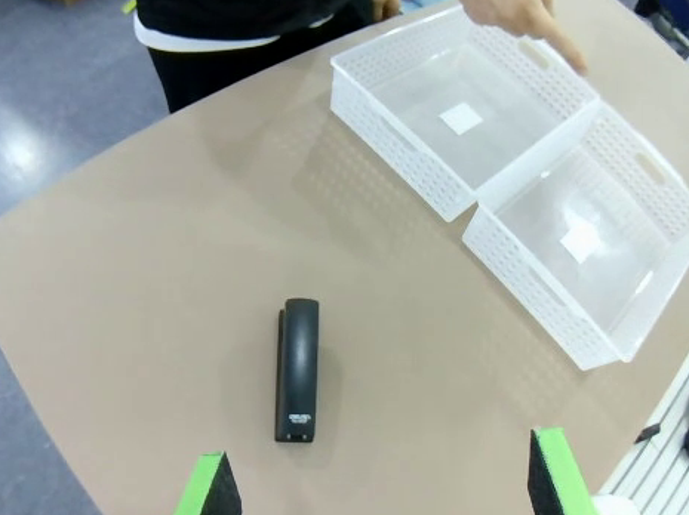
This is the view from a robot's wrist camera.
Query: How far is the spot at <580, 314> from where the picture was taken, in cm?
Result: 46.8
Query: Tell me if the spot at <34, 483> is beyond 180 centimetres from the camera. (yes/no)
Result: No.
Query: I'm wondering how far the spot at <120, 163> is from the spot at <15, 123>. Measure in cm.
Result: 144.2
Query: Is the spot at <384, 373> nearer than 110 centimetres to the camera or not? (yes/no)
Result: Yes.
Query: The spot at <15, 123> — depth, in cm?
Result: 158.6
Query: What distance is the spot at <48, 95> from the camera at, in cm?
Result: 166.5
